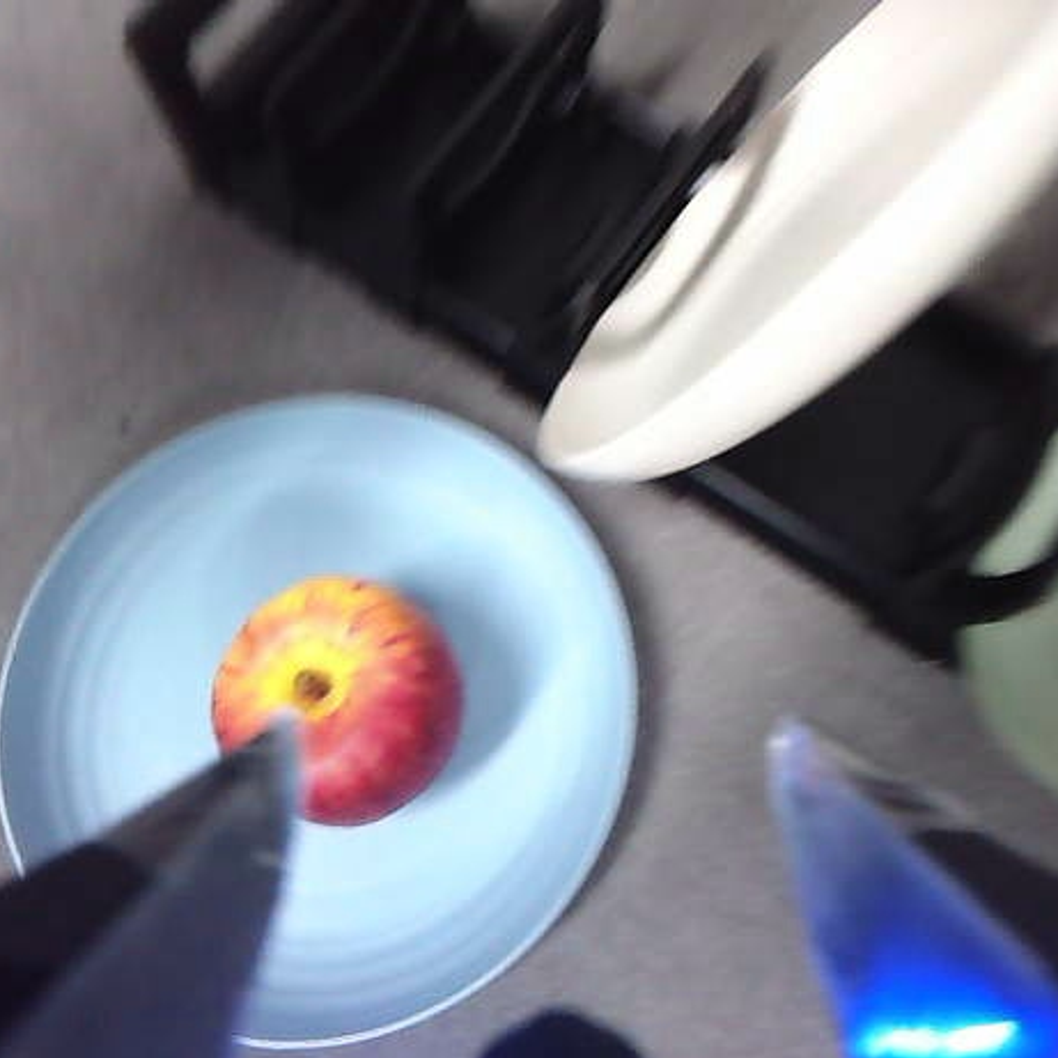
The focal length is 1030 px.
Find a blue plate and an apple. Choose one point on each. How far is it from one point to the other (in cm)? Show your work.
Blue plate: pixel (411, 907), depth ≈ 32.2 cm
Apple: pixel (338, 652), depth ≈ 28.1 cm
Difference across the image ≈ 8.5 cm
Depth difference = 32.2 - 28.1 = 4.1 cm
Straight-line distance = √(difference across the image² + depth difference²) = √(8.5² + 4.1²) = 9.4 cm
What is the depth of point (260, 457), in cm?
35.3
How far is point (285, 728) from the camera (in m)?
0.279
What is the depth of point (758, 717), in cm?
34.4
